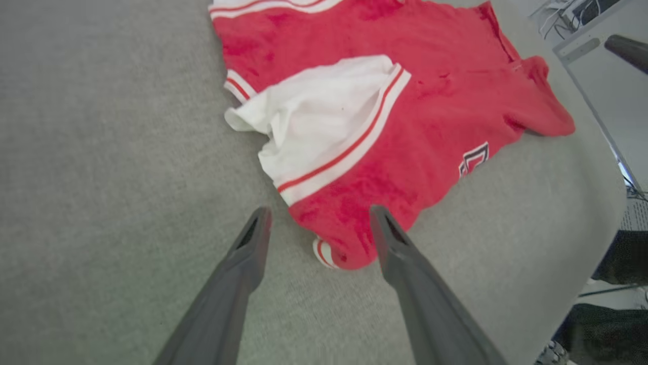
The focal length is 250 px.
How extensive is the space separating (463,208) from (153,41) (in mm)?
295

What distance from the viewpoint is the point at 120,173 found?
5.68 inches

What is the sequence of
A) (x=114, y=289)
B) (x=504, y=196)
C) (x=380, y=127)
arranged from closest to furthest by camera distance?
1. (x=114, y=289)
2. (x=380, y=127)
3. (x=504, y=196)

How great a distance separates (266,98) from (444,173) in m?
0.159

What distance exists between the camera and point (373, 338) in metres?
0.169

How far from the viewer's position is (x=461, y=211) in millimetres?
234

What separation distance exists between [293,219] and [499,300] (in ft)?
0.707

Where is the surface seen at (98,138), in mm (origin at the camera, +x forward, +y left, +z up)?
(147, 135, 20)

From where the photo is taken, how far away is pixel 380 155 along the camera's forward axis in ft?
0.623

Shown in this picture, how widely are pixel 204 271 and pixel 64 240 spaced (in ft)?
0.239

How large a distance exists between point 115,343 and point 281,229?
10.2cm

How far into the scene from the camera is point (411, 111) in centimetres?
22.7

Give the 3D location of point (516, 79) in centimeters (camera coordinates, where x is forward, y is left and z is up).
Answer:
(33.7, -26.6, 12.8)

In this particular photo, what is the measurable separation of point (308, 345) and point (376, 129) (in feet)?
0.493

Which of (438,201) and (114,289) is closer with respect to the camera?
(114,289)

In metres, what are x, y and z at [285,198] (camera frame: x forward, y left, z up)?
(0.158, 0.023, -0.016)

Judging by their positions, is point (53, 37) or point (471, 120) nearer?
point (53, 37)

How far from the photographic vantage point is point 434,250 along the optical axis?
0.684 feet

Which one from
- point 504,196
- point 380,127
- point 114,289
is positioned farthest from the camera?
point 504,196

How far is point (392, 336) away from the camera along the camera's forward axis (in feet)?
0.575

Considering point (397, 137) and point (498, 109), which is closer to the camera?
point (397, 137)

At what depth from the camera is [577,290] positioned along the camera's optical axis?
29.5cm

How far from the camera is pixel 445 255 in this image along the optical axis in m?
0.212
